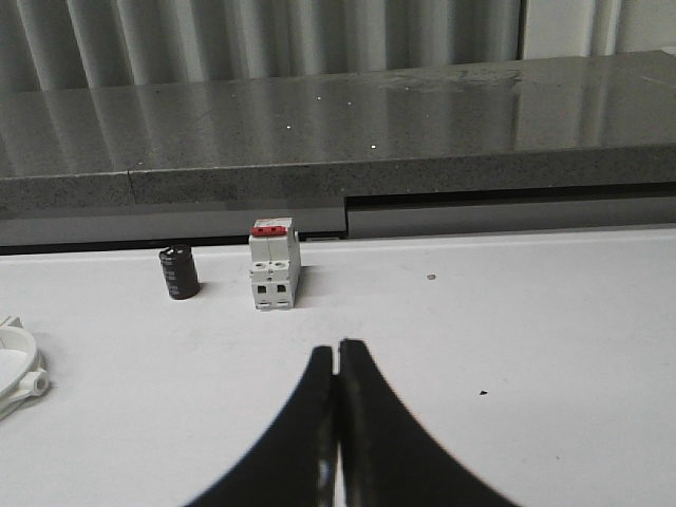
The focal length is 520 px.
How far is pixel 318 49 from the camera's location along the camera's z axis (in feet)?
3.353

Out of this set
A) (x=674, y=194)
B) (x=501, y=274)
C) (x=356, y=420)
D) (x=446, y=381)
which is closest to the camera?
(x=356, y=420)

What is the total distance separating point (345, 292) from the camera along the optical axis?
49.7 centimetres

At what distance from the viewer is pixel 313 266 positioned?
0.544 metres

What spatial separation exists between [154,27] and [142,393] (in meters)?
0.871

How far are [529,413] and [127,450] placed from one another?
26.5 cm

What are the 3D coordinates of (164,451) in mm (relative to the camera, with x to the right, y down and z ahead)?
(-111, 136, 340)

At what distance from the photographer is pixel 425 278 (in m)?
0.509

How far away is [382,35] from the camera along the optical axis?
0.995 m

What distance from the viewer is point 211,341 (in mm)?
441

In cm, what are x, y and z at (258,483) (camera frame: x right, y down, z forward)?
(-1.0, 3.0, 6.6)

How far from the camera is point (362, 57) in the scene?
1.036 meters

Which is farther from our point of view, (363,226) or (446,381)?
(363,226)

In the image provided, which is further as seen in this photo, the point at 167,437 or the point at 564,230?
the point at 564,230

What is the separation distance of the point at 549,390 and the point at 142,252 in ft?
1.473

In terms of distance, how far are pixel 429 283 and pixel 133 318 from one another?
0.914 ft

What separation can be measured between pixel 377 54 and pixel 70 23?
624 mm

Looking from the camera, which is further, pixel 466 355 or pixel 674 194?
pixel 674 194

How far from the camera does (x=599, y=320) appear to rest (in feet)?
1.413

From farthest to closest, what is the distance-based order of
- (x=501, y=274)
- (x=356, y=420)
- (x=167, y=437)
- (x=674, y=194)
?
(x=674, y=194) → (x=501, y=274) → (x=167, y=437) → (x=356, y=420)

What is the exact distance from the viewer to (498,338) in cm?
41.8

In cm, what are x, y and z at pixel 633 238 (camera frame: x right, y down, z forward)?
(31.4, -0.3, 55.1)

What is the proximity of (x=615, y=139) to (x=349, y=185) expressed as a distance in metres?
0.276
